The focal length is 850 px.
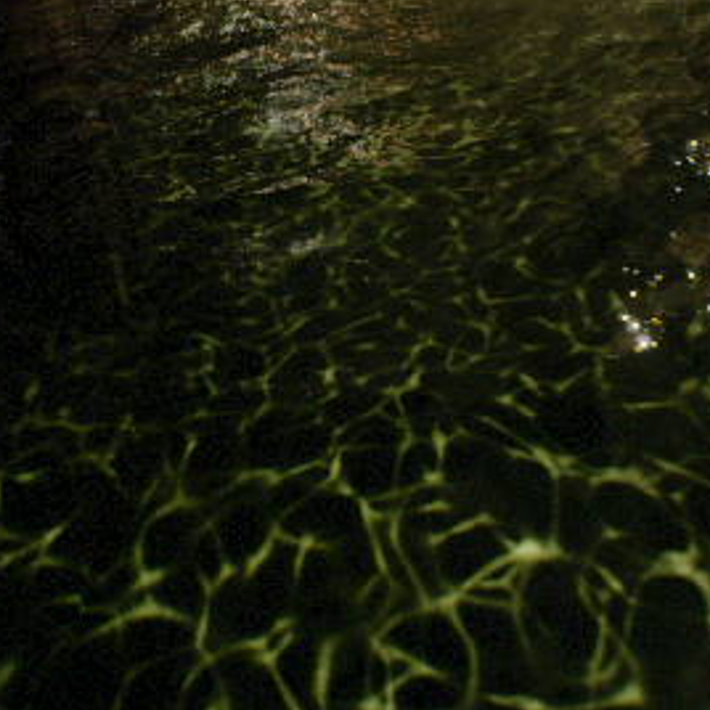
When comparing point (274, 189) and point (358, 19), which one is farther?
point (358, 19)

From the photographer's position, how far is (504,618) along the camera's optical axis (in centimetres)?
631

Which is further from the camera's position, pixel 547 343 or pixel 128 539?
pixel 547 343

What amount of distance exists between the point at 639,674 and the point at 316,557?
2.26m

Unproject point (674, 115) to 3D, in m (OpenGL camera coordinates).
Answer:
(4.28, 3.26, -11.23)

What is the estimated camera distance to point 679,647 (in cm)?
602

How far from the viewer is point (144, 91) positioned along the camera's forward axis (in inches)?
571

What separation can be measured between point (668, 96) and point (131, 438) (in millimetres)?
8634

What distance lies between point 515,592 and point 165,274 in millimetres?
5320

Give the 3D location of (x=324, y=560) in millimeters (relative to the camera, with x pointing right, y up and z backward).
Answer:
(-249, -1426, -6773)

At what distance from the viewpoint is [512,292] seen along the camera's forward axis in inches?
368

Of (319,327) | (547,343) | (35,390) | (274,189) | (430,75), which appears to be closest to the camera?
(35,390)

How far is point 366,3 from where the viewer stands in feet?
64.0

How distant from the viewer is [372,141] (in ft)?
42.9

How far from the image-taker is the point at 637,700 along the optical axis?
19.0 feet

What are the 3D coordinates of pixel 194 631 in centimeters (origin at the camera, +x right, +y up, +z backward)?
(-112, -180, -633)

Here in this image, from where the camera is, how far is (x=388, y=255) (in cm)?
1022

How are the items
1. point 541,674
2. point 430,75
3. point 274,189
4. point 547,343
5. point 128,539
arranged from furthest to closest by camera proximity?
1. point 430,75
2. point 274,189
3. point 547,343
4. point 128,539
5. point 541,674

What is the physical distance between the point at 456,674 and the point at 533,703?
48 centimetres

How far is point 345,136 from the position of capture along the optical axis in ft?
43.8

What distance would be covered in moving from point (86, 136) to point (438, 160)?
5435 millimetres

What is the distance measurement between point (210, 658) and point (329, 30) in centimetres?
1564

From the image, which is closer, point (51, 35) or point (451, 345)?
point (51, 35)
